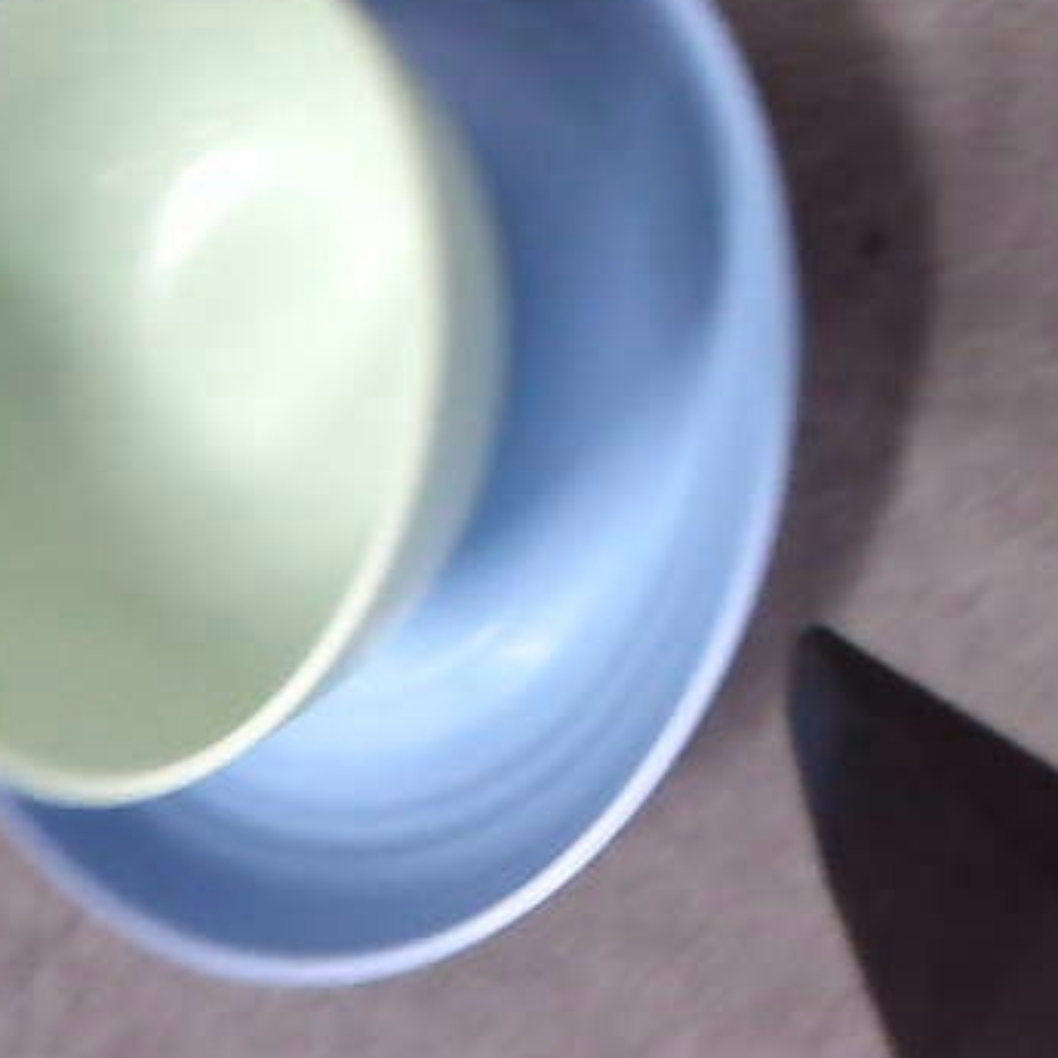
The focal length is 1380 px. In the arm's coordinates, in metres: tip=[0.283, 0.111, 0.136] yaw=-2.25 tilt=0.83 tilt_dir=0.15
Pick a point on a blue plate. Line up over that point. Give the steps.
Blue plate: pixel (499, 733)
Where the gripper would land: (768, 641)
Offset right in the picture ≈ -0.058 m
Offset up in the picture ≈ -0.019 m
Picture right, in the arm's axes = (cos(yaw), sin(yaw)) = (cos(-2.25), sin(-2.25)) = (-0.628, -0.778)
Picture up, in the arm's axes = (-sin(yaw), cos(yaw)) = (0.778, -0.628)
Move = offset right × picture right + offset up × picture up = -0.058 × (-0.628, -0.778) + (-0.019) × (0.778, -0.628) = (0.022, 0.057) m
New position = tip + move = (0.283, 0.111) + (0.022, 0.057) = (0.305, 0.168) m
Distance to move = √(0.022² + 0.057²) = 0.061 m
Lined up before moving (within 0.02 m)? 0.061 ≥ 0.02, so no
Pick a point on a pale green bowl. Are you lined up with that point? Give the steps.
Pale green bowl: pixel (158, 324)
Where the gripper would land: (768, 641)
Offset right in the picture ≈ -0.129 m
Offset up in the picture ≈ 0.056 m
Picture right, in the arm's axes = (cos(yaw), sin(yaw)) = (cos(-2.25), sin(-2.25)) = (-0.628, -0.778)
Picture up, in the arm's axes = (-sin(yaw), cos(yaw)) = (0.778, -0.628)
Move = offset right × picture right + offset up × picture up = -0.129 × (-0.628, -0.778) + 0.056 × (0.778, -0.628) = (0.125, 0.065) m
New position = tip + move = (0.283, 0.111) + (0.125, 0.065) = (0.408, 0.176) m
Distance to move = √(0.125² + 0.065²) = 0.141 m
Lined up (within 0.02 m)? 0.141 ≥ 0.02, so no
